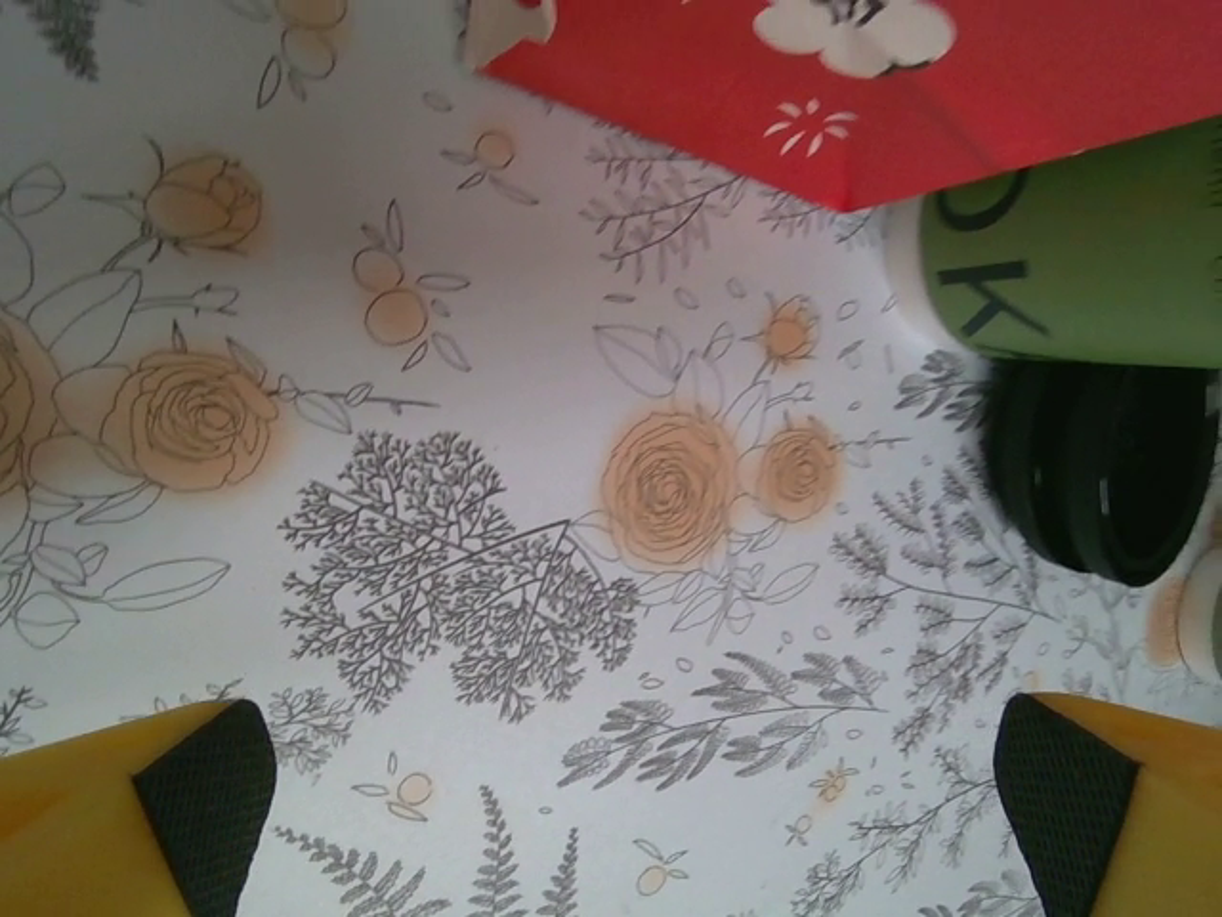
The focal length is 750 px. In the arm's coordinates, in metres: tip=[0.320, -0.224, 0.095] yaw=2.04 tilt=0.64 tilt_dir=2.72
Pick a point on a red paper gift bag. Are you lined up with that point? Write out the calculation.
Red paper gift bag: pixel (993, 79)
Spot straight below the gripper: (447, 599)
Error right in the image ≈ 0.086 m
Error up in the image ≈ 0.101 m
Image right, in the arm's axes = (cos(yaw), sin(yaw)) = (cos(2.04), sin(2.04)) = (-0.452, 0.892)
Image up, in the arm's axes = (-sin(yaw), cos(yaw)) = (-0.892, -0.452)
Move = error right * image right + error up * image up = 0.086 * (-0.452, 0.892) + 0.101 * (-0.892, -0.452) = (-0.129, 0.031) m
Goal = tip + move = (0.320, -0.224) + (-0.129, 0.031) = (0.191, -0.193) m
Distance to move = sqrt((-0.129)^2 + 0.031^2) = 0.133 m
Lined up (within 0.02 m)? 0.133 >= 0.02, so no
